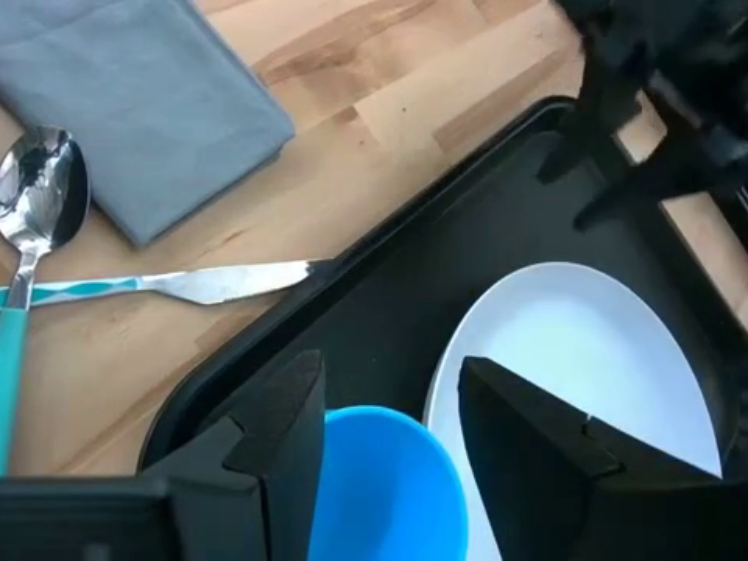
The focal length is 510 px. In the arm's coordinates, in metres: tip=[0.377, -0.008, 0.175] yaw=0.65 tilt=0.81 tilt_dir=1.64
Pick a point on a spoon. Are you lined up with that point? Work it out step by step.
Spoon: at (35, 179)
Where the gripper would land if lowered vertically: (200, 414)
Error right in the picture ≈ -0.086 m
Error up in the picture ≈ 0.100 m
Picture right, in the arm's axes = (cos(yaw), sin(yaw)) = (cos(0.65), sin(0.65)) = (0.796, 0.605)
Picture up, in the arm's axes = (-sin(yaw), cos(yaw)) = (-0.605, 0.796)
Move = error right × picture right + error up × picture up = -0.086 × (0.796, 0.605) + 0.100 × (-0.605, 0.796) = (-0.129, 0.028) m
Target = tip + move = (0.377, -0.008) + (-0.129, 0.028) = (0.248, 0.020) m
Distance to move = √((-0.129)² + 0.028²) = 0.132 m
Lined up (within 0.02 m)? 0.132 ≥ 0.02, so no
